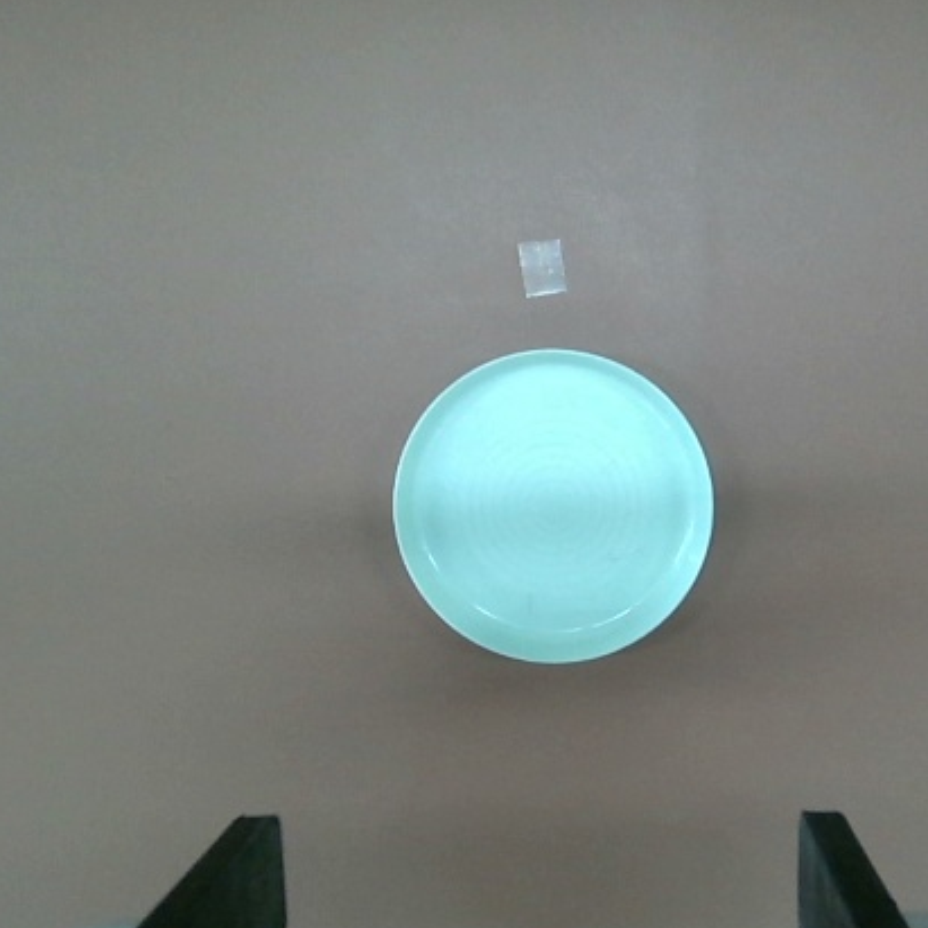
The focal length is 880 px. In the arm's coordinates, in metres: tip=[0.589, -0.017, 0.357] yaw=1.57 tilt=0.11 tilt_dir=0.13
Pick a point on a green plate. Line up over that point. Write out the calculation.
Green plate: pixel (554, 506)
Spot straight below the gripper: (569, 486)
Gap right in the image ≈ -0.009 m
Gap up in the image ≈ -0.012 m
Image right, in the arm's axes = (cos(yaw), sin(yaw)) = (cos(1.57), sin(1.57)) = (0.001, 1.000)
Image up, in the arm's axes = (-sin(yaw), cos(yaw)) = (-1.000, 0.001)
Move = gap right · image right + gap up · image up = -0.009 · (0.001, 1.000) + (-0.012) · (-1.000, 0.001) = (0.012, -0.009) m
Target = tip + move = (0.589, -0.017) + (0.012, -0.009) = (0.601, -0.026) m
Distance to move = √(0.012² + (-0.009)²) = 0.015 m
Lined up to begin with (within 0.02 m)? 0.015 < 0.02, so yes
